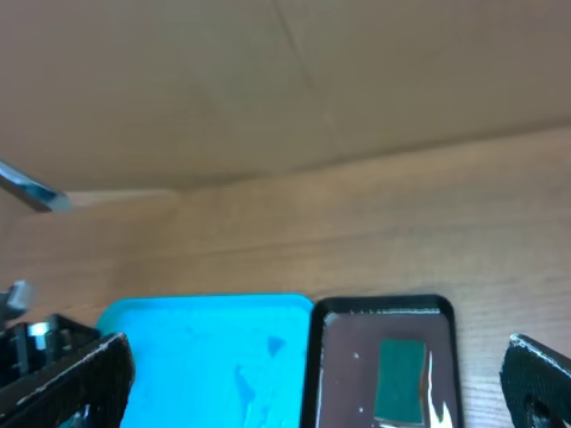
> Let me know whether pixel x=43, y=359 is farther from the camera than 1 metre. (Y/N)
N
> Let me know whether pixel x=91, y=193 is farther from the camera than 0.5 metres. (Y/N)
Y
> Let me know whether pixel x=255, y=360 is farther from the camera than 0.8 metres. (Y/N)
N
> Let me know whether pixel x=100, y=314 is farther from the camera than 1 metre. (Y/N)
N
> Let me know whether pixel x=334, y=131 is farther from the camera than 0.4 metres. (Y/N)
Y
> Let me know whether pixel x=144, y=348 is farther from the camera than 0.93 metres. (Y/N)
N
